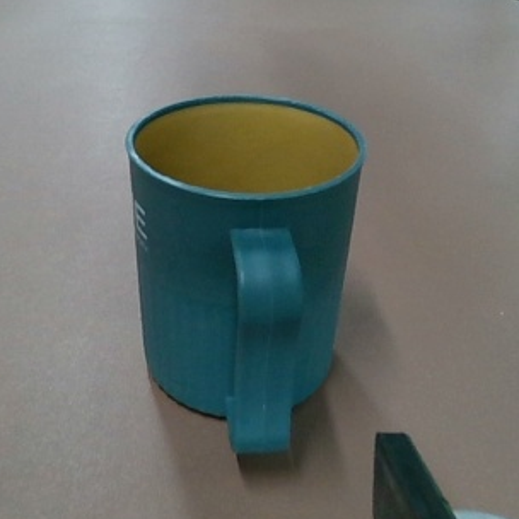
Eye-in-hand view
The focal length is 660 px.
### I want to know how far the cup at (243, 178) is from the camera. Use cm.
Approximately 26.5 centimeters

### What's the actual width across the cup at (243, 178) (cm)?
Approximately 7.2 centimeters

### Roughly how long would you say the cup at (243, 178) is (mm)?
Approximately 119 millimeters

